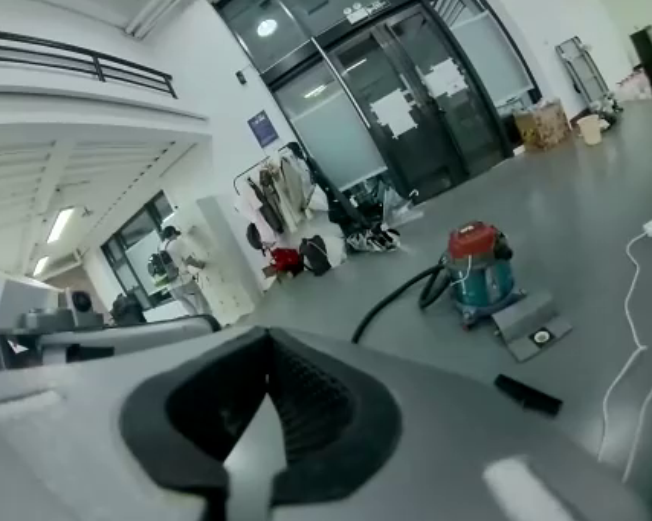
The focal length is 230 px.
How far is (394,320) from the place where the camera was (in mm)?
1482

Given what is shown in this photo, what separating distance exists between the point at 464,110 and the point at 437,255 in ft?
7.54

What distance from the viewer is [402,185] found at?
3104 millimetres

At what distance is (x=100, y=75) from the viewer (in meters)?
1.20

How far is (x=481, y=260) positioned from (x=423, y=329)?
508mm

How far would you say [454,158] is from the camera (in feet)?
9.45

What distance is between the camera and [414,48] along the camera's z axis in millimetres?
2327

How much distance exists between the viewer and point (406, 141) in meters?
2.87

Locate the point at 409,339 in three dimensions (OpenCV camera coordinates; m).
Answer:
(0.464, 0.436, 1.278)

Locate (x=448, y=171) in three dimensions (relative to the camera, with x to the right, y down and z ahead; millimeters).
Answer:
(1732, -1139, 2970)

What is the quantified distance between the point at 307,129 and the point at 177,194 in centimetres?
242.6

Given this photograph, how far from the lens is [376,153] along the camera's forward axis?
9.887 feet

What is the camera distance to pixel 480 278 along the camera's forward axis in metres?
1.02

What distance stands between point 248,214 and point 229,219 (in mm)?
634

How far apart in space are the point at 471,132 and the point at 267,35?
3.28 meters

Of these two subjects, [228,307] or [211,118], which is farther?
[228,307]

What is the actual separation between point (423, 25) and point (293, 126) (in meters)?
2.41

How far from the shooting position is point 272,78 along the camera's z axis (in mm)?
2578

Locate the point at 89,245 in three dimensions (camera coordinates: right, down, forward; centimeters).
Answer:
(-638.2, -11.2, 425.2)

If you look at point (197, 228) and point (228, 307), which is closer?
point (197, 228)

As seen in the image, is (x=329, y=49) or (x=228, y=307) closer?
(x=329, y=49)
